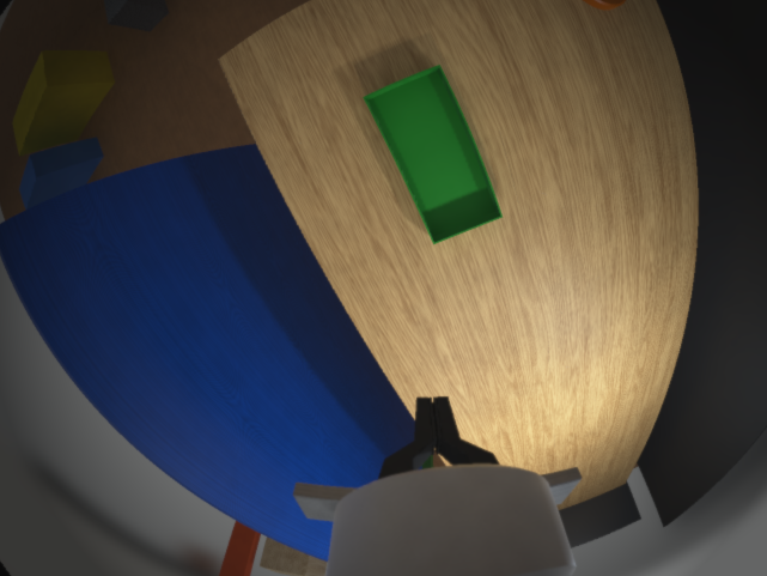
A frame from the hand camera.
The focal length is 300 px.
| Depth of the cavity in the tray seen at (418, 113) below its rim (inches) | 0.9 |
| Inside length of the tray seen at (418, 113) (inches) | 7.0 |
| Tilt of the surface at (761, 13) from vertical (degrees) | 0 |
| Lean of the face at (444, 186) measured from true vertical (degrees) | 90 |
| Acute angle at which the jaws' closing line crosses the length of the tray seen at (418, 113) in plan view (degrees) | 65 |
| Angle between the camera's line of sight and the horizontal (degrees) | 61 |
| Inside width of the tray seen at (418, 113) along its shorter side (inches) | 3.3 |
